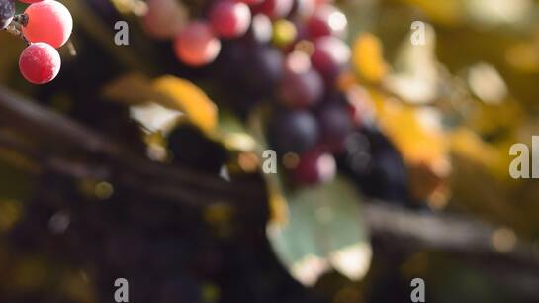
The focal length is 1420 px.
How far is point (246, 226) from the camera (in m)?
0.545
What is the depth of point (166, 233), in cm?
52.0
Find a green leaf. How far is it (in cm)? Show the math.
Pixel: (322, 233)
Edges: (293, 277), (355, 187)
Apparent span = sqrt((355 - 293)^2 + (277 - 187)^2) = 109 px
Real span: about 4.0 cm
Distance = focal length * real span / apparent span = 1420 * 4.0 / 109 = 52.1 cm
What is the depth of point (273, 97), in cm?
52.1
